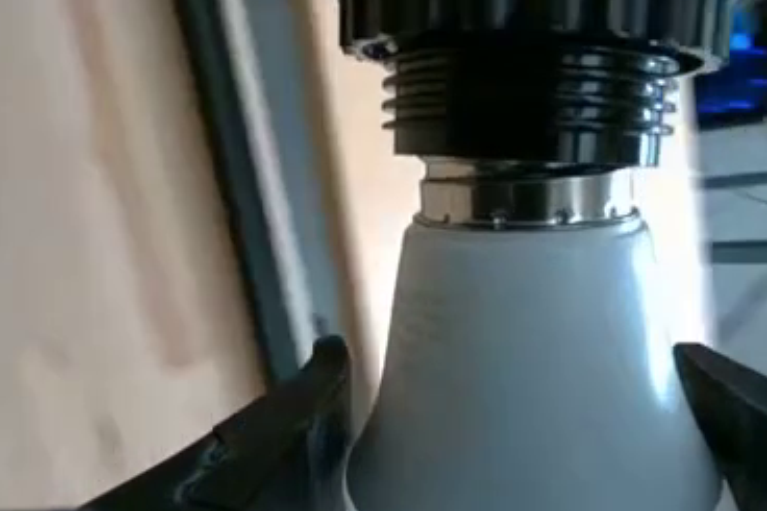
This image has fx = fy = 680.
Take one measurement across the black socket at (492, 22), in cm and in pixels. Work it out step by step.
Physical size ~ 4.7 cm
Edges: (340, 22), (730, 22)
Size in the image = 730 - 340 = 390 px
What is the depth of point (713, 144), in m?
2.986
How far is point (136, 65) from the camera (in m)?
0.339
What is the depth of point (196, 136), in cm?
36.4
